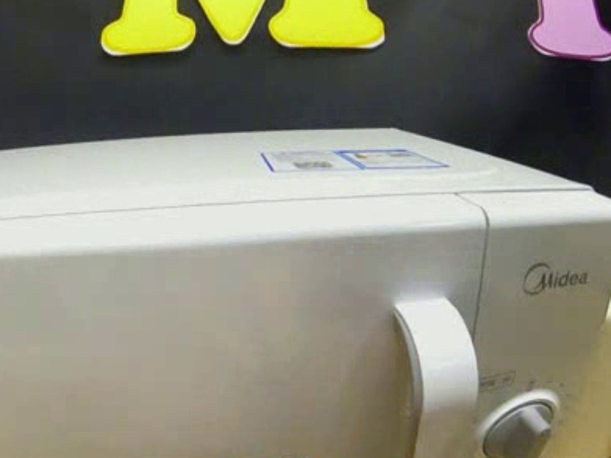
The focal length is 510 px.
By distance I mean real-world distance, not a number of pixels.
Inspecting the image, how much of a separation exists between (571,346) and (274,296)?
0.408 feet

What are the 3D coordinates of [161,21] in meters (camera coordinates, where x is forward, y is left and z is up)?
(0.523, 0.168, 0.278)

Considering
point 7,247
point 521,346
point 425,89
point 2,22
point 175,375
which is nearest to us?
point 7,247

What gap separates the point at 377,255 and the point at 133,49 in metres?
0.50

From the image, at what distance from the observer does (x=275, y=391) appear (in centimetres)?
15.5

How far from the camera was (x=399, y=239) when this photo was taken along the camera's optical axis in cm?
14.6

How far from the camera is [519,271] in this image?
0.518 feet

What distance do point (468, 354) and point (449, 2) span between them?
610mm

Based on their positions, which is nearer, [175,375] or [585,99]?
[175,375]

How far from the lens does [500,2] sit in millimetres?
594

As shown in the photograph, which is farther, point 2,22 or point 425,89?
point 425,89

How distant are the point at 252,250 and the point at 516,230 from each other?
3.35 inches

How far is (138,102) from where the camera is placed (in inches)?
21.17

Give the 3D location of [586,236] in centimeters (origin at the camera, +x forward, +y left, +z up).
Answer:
(16.0, -10.1, -0.2)

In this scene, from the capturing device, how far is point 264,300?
144 mm

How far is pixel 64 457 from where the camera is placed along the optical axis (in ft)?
0.49

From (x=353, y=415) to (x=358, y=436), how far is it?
1.3 centimetres

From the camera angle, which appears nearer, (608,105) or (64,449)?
(64,449)

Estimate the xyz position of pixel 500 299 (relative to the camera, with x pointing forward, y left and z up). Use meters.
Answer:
(0.160, -0.067, -0.027)

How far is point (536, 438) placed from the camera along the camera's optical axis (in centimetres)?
16.9

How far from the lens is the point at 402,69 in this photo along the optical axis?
59.7 cm

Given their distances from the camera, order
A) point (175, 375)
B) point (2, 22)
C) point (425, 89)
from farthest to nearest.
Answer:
point (425, 89)
point (2, 22)
point (175, 375)

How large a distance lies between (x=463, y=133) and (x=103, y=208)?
0.57 m
